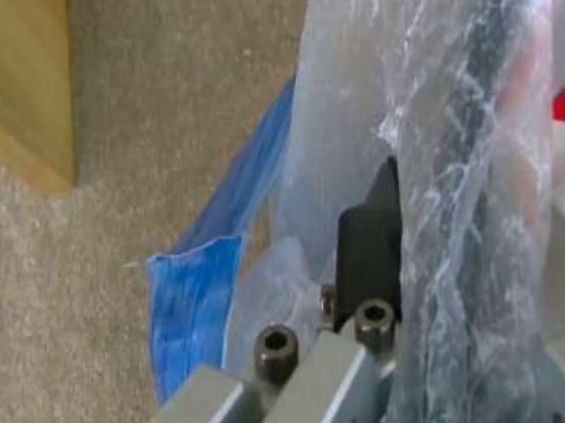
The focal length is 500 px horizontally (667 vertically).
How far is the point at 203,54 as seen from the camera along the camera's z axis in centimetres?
43.3

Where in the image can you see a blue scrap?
[200, 290]

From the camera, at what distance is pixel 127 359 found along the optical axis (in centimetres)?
39.2

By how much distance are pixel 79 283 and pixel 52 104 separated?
102 millimetres

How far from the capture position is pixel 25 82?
1.164ft

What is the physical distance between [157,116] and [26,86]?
9.7 centimetres

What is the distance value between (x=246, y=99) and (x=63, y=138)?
0.462ft

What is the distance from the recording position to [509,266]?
95 mm

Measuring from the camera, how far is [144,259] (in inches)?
15.92

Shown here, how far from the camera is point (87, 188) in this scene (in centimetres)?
41.6

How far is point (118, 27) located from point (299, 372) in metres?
0.403

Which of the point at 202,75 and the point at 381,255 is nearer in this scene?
the point at 381,255

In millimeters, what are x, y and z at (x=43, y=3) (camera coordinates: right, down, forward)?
(-175, -116, 395)

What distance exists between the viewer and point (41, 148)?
0.369 metres

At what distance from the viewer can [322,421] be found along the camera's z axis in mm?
79

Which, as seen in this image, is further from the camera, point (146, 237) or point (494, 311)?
point (146, 237)

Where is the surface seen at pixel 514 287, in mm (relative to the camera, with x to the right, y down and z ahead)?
(47, 12, 94)

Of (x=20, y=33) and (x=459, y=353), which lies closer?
(x=459, y=353)
